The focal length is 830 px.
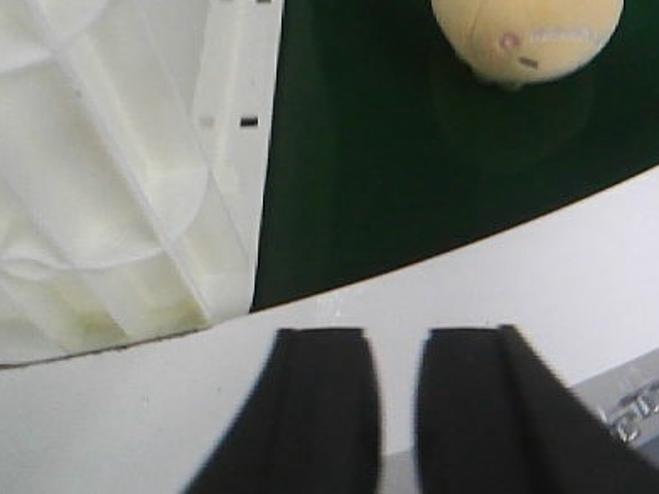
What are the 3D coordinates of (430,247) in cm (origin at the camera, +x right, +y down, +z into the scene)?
(4.2, 0.0, 34.6)

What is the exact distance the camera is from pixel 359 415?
8.9 centimetres

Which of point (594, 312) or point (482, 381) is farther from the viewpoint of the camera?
point (594, 312)

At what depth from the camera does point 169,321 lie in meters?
0.30

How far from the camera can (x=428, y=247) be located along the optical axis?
1.136 ft

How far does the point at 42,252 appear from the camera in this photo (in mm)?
246

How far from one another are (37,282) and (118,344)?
0.171 feet

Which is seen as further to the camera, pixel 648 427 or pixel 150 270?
pixel 648 427

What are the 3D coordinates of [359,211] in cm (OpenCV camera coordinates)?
(1.3, -1.5, 35.6)

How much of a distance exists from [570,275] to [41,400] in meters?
0.19

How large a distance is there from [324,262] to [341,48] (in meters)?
0.12

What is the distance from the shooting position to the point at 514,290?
29.9 centimetres

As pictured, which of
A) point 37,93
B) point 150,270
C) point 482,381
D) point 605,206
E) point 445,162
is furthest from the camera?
point 445,162

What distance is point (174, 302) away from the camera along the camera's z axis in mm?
290

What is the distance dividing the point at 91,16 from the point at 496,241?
0.17 metres

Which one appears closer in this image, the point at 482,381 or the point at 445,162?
the point at 482,381

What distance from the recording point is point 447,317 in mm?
295

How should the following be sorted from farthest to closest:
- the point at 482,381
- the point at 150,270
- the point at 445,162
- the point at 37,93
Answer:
the point at 445,162
the point at 150,270
the point at 37,93
the point at 482,381

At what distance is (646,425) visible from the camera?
360 millimetres

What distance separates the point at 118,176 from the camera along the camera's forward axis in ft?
0.76

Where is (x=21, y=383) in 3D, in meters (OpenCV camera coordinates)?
(-0.104, 0.046, 0.300)

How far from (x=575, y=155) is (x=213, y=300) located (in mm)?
171

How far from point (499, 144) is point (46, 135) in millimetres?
216
